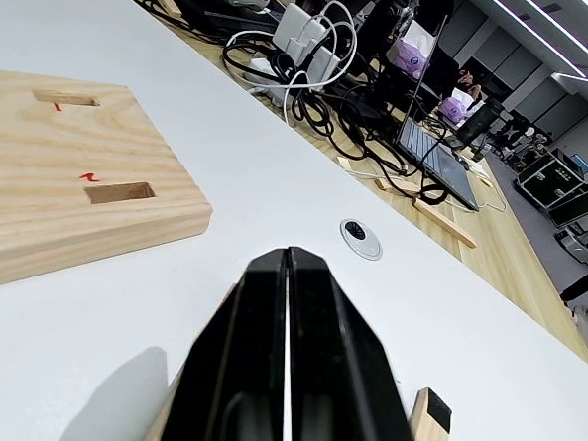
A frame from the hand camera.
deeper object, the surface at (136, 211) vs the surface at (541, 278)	surface at (541, 278)
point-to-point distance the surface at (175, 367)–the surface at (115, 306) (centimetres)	4.5
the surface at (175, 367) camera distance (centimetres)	15.2
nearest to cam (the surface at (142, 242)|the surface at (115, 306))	surface at (115, 306)
